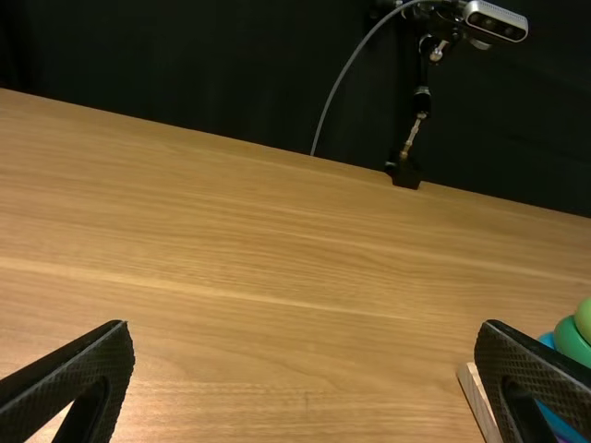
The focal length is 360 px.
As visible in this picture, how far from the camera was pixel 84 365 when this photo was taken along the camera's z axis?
0.067 m

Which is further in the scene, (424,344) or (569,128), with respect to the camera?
(569,128)

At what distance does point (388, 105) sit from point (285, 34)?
222 millimetres

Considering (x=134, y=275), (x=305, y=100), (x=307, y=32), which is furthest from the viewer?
(x=305, y=100)

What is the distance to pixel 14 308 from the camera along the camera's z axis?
0.245m

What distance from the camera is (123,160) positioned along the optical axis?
44.7 centimetres

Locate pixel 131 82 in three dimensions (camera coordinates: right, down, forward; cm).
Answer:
(-29.0, -23.9, 62.3)

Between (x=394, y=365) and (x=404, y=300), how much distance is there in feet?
0.282

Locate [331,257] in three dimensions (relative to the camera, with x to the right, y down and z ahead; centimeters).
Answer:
(3.5, 4.0, 39.1)

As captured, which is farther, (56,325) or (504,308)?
(504,308)

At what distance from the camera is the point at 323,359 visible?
0.908 ft

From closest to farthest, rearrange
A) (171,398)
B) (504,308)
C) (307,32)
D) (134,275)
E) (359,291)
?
(171,398) < (134,275) < (359,291) < (504,308) < (307,32)

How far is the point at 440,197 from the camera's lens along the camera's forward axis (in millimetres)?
620

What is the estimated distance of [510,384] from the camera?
0.228 feet

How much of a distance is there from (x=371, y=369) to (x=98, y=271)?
0.762ft

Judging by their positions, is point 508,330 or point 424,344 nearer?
point 508,330

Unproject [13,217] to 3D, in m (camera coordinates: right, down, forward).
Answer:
(-0.253, -0.002, 0.317)

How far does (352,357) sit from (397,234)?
0.725 ft

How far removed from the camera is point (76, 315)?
0.253 meters

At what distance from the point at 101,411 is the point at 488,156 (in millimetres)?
814

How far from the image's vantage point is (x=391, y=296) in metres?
0.361

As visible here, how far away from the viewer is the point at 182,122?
0.663 metres

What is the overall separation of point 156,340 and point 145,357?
1.6 cm
